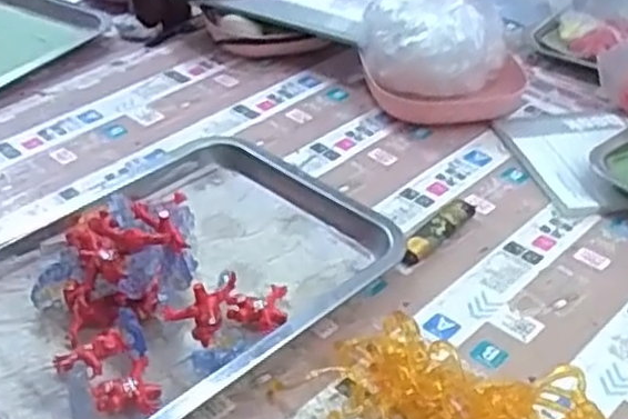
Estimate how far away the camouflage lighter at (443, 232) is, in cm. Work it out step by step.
Endpoints: (401, 262), (472, 203)
Actual span ≈ 6.7 cm
Span in pixels = √((472 - 401)² + (262 - 203)²) = 92 px
Focal length ≈ 810 px
Depth = focal length × actual span / span in pixels = 810 × 6.7 / 92 = 59.0 cm
